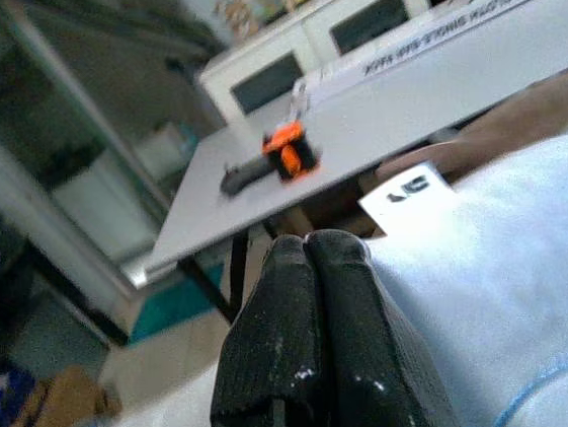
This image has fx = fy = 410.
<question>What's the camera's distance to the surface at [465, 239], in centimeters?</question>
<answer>11.2 centimeters</answer>
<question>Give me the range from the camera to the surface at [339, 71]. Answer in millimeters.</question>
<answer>1125 millimeters</answer>
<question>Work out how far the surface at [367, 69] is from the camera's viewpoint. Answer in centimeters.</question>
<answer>111.2 centimeters</answer>
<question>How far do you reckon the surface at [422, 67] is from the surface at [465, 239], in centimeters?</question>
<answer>96.7 centimeters</answer>
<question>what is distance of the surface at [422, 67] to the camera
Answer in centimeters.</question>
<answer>97.2 centimeters</answer>
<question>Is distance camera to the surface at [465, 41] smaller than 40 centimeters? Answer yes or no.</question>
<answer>No</answer>
